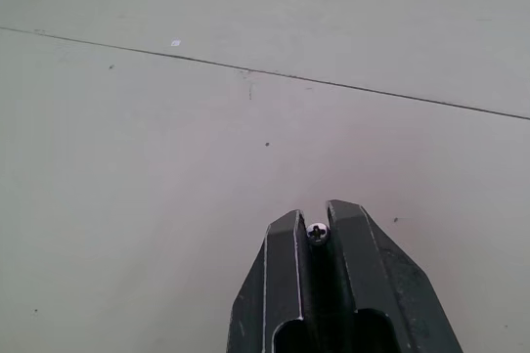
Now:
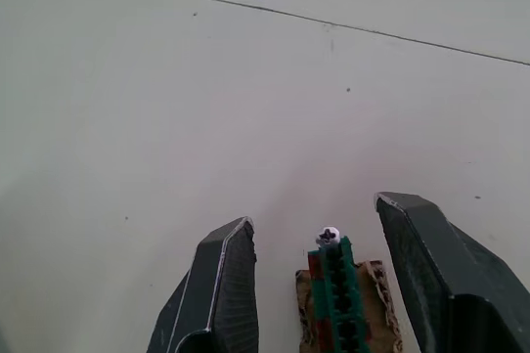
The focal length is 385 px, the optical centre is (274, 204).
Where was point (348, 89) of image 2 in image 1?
[266, 142]
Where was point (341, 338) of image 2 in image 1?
moved
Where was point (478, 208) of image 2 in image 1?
hidden
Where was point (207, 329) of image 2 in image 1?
on the gripper
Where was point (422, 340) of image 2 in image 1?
on the gripper
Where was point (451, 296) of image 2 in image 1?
on the gripper
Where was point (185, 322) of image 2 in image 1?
on the gripper
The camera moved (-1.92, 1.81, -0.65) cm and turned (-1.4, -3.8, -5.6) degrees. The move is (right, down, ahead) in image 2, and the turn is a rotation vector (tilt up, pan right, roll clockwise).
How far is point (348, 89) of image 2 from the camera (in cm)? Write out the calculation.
In image 1: (266, 142)
Lens distortion: small
Corrected for the turn = (266, 142) rotated by (1.4, 3.8, 5.6) degrees = (298, 133)
Shift in x = 298 - 348 = -50 px
Pixels from centre = 298 - 274 = 24 px
Depth = (focal length × move right - pixels from centre × move ahead) / shift = (385 × (-1.92) - 24 × (-0.65)) / (-50) = (-739.2 - (-15.6)) / (-50) = -723.6 / (-50) = 14.5 cm
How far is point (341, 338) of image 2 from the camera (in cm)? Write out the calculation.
In image 1: it moved, so can't triangulate
Depth ≈ 8.9 cm
